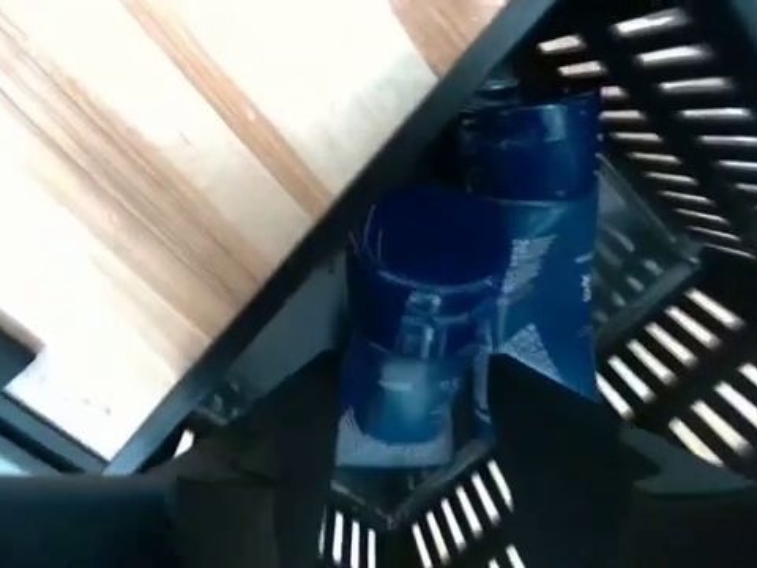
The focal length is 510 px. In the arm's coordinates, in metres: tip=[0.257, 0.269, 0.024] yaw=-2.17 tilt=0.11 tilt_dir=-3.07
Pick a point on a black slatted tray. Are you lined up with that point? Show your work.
Black slatted tray: at (713, 235)
Where the gripper would land: (416, 373)
Error right in the image ≈ 0.079 m
Error up in the image ≈ 0.020 m
Image right, in the arm's axes = (cos(yaw), sin(yaw)) = (cos(-2.17), sin(-2.17)) = (-0.564, -0.826)
Image up, in the arm's axes = (-sin(yaw), cos(yaw)) = (0.826, -0.564)
Move = error right × image right + error up × image up = 0.079 × (-0.564, -0.826) + 0.020 × (0.826, -0.564) = (-0.028, -0.077) m
New position = tip + move = (0.257, 0.269) + (-0.028, -0.077) = (0.229, 0.192) m
Length of the move = √((-0.028)² + (-0.077)²) = 0.082 m
Lined up (within 0.02 m)? 0.082 ≥ 0.02, so no
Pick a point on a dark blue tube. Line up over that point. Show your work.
Dark blue tube: at (412, 330)
Where the gripper would land: (416, 373)
Error right in the image ≈ -0.004 m
Error up in the image ≈ 0.016 m
Image right, in the arm's axes = (cos(yaw), sin(yaw)) = (cos(-2.17), sin(-2.17)) = (-0.564, -0.826)
Image up, in the arm's axes = (-sin(yaw), cos(yaw)) = (0.826, -0.564)
Move = error right × image right + error up × image up = -0.004 × (-0.564, -0.826) + 0.016 × (0.826, -0.564) = (0.015, -0.006) m
New position = tip + move = (0.257, 0.269) + (0.015, -0.006) = (0.272, 0.263) m
Length of the move = √(0.015² + (-0.006)²) = 0.016 m
Lined up before the move (within 0.02 m)? 0.016 < 0.02, so yes
